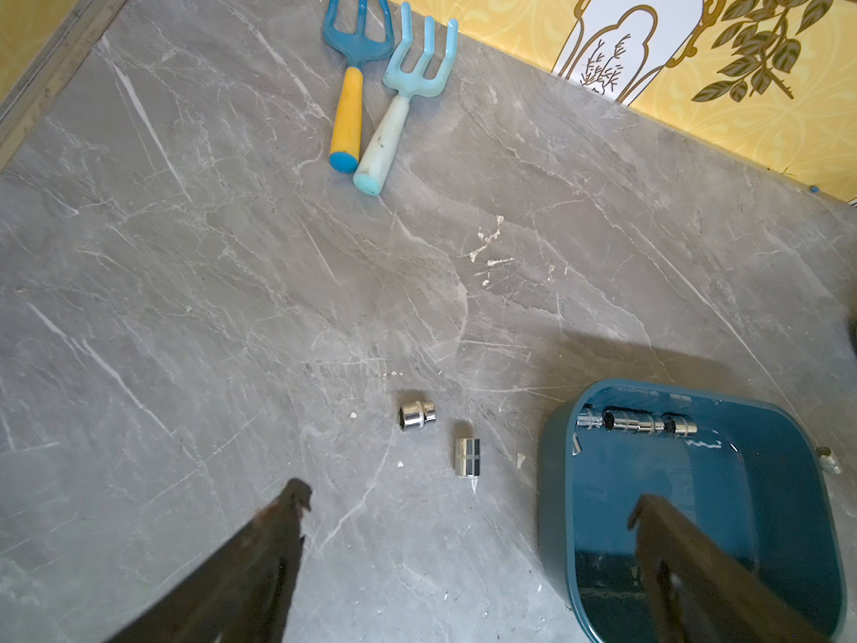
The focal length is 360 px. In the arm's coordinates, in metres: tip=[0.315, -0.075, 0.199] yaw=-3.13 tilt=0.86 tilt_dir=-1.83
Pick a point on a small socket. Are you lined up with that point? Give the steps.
Small socket: pixel (416, 413)
Spot straight below the gripper: (388, 473)
Error right in the image ≈ 0.015 m
Error up in the image ≈ 0.040 m
Image right, in the arm's axes = (cos(yaw), sin(yaw)) = (cos(-3.13), sin(-3.13)) = (-1.000, -0.012)
Image up, in the arm's axes = (-sin(yaw), cos(yaw)) = (0.012, -1.000)
Move = error right × image right + error up × image up = 0.015 × (-1.000, -0.012) + 0.040 × (0.012, -1.000) = (-0.015, -0.040) m
New position = tip + move = (0.315, -0.075) + (-0.015, -0.040) = (0.300, -0.115) m
Distance to move = √((-0.015)² + (-0.040)²) = 0.043 m
Lined up (within 0.02 m)? 0.043 ≥ 0.02, so no
